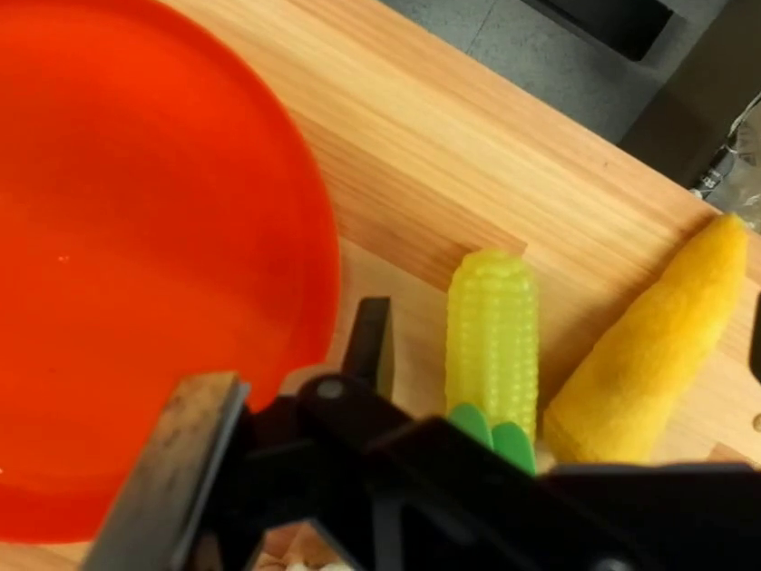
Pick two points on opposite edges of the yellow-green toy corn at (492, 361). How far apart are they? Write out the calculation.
Physical size ≈ 3.2 cm
Edges: (445, 360), (538, 362)
Apparent size = √((538 - 445)² + (362 - 360)²) = 93 px
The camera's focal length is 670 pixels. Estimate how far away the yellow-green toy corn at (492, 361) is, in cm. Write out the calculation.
Distance = focal length × physical size / apparent size = 670 × 3.2 / 93 = 23.1 cm
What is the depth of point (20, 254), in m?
0.229
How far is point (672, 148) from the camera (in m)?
0.626
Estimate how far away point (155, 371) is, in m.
0.239
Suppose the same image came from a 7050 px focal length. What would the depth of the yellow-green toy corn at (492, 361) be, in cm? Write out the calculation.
Distance = focal length × physical size / apparent size = 7050 × 3.2 / 93 = 242.6 cm
